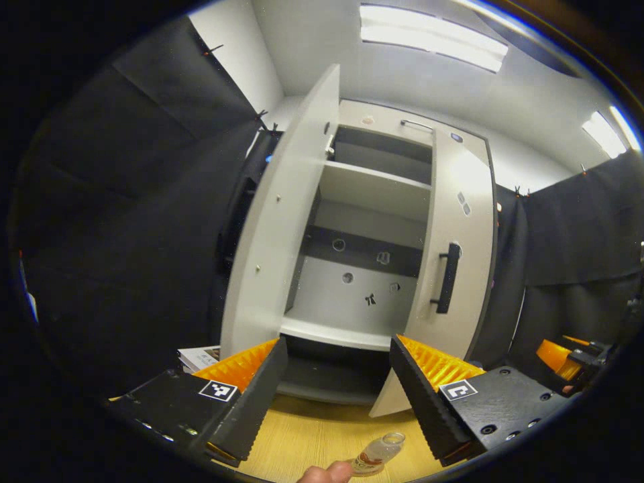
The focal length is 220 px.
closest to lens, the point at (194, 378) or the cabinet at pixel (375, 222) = The point at (194, 378).
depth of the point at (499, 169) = 154.5 centimeters.
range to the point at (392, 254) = 70.9 centimeters.
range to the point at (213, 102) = 67.5 centimeters.
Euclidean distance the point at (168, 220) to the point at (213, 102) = 61.3 centimeters.
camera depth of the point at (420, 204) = 58.6 centimeters.
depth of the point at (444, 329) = 36.7 centimeters.
